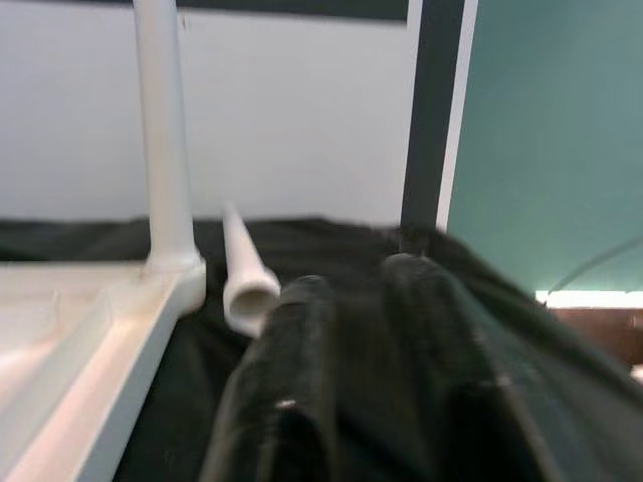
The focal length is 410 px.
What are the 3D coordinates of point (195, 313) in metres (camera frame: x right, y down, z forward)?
(-0.116, 0.071, 0.368)

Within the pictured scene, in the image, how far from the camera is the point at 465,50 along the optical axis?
70.0cm

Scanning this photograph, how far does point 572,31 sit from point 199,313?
0.85 meters

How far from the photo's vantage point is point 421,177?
771mm

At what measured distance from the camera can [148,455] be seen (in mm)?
211

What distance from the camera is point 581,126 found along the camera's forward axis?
81.4cm

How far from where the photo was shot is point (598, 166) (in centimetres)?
83.0

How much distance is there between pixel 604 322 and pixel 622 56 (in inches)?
21.73

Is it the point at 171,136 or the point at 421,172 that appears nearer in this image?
the point at 171,136

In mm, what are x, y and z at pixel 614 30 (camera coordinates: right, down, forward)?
(562, -398, 791)

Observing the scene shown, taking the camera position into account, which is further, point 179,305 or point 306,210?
point 306,210

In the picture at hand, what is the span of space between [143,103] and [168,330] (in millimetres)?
193

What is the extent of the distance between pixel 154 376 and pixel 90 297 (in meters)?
0.11

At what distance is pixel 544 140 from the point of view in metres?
0.81

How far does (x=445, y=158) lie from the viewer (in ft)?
2.51

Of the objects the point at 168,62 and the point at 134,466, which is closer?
the point at 134,466

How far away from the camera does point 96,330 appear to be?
0.985 ft

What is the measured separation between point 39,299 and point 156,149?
152 millimetres

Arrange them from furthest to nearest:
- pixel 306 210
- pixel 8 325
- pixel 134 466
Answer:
1. pixel 306 210
2. pixel 8 325
3. pixel 134 466

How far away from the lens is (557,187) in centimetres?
83.0

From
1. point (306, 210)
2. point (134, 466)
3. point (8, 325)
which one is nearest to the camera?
point (134, 466)

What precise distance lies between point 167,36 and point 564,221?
82.2 cm

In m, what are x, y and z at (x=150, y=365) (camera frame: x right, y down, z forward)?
(-0.115, 0.086, 0.269)
